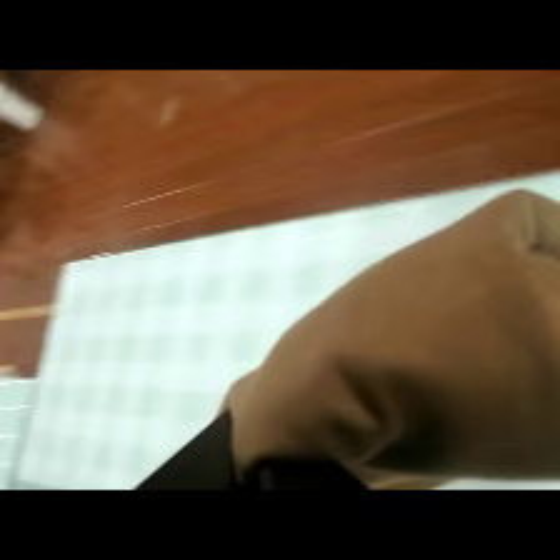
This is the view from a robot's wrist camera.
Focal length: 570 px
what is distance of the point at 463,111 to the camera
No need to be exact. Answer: 60 cm
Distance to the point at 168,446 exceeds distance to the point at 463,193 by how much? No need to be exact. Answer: 20 cm
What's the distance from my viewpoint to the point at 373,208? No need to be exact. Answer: 64 cm
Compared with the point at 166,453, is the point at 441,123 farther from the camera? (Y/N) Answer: N
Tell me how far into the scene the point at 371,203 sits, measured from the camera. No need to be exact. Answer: 64 cm
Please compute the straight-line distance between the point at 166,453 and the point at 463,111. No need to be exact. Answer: 54 cm
